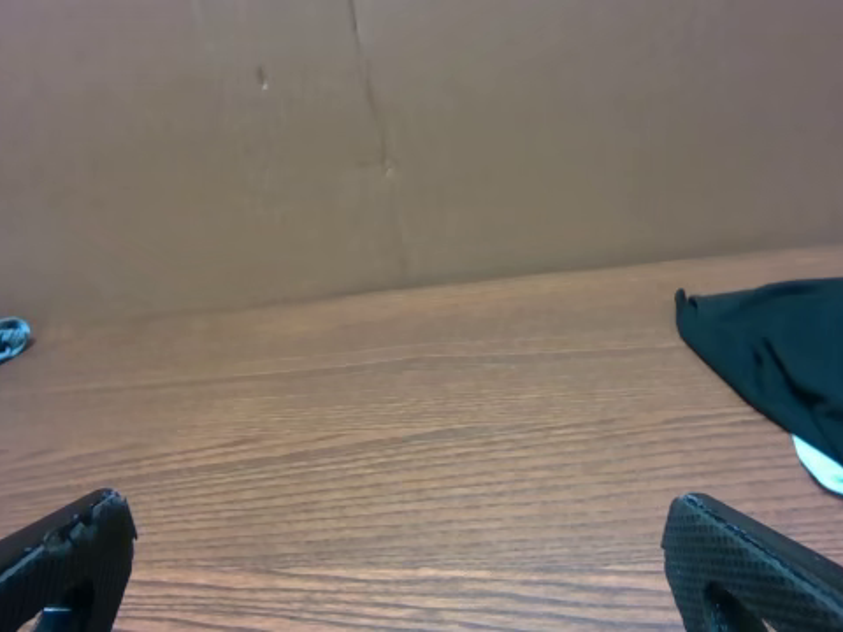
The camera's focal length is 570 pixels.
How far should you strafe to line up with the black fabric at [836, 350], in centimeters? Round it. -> It comes to 30 centimetres right.
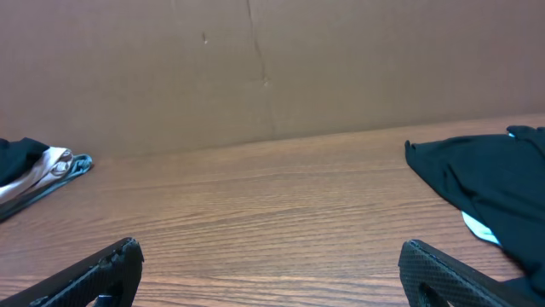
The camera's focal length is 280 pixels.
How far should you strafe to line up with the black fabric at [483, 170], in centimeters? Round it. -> It comes to 29 centimetres right.
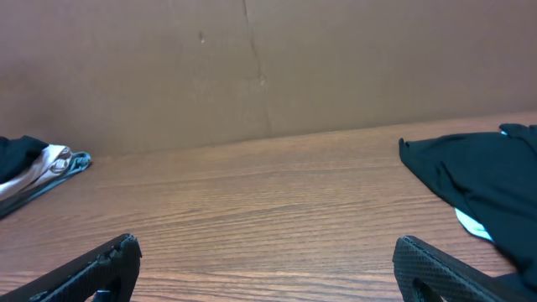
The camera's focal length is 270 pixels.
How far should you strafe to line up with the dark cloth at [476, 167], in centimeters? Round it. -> It comes to 30 centimetres right.
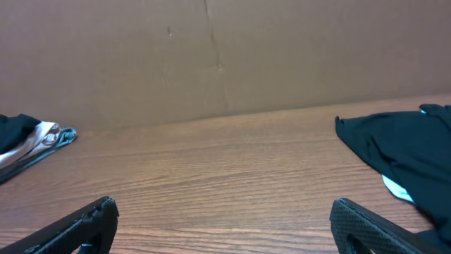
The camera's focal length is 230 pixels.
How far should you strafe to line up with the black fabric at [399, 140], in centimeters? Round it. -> It comes to 30 centimetres right.
